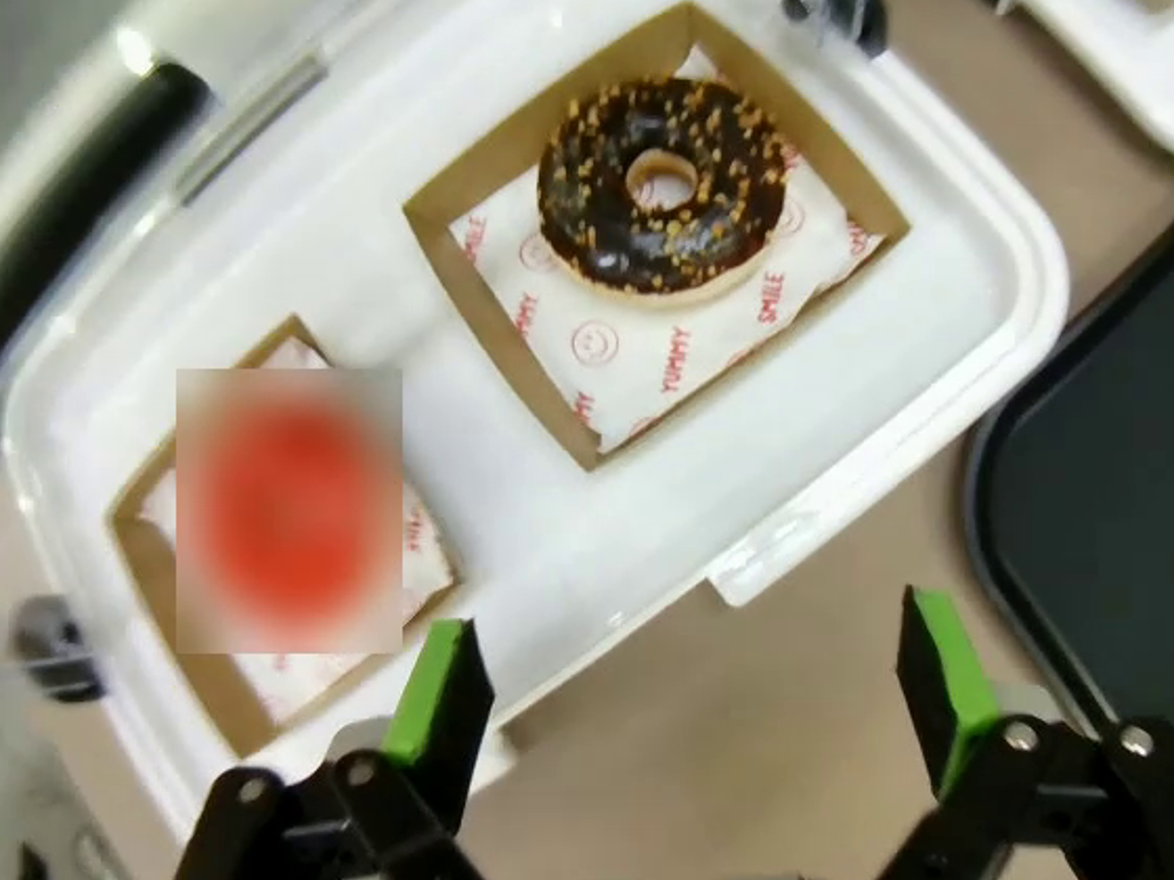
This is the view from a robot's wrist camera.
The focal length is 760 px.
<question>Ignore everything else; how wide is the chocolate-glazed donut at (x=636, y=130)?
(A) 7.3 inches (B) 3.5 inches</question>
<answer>B</answer>
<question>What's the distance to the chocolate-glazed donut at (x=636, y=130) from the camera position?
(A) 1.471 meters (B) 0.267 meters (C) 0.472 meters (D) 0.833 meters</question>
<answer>B</answer>
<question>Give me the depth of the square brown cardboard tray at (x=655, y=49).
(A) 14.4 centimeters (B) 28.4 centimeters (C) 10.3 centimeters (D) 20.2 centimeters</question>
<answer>B</answer>
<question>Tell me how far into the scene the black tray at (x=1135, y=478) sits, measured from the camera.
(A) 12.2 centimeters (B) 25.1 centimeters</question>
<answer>B</answer>
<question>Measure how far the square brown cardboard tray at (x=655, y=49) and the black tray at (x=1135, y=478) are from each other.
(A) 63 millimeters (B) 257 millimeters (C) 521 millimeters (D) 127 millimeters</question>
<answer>B</answer>
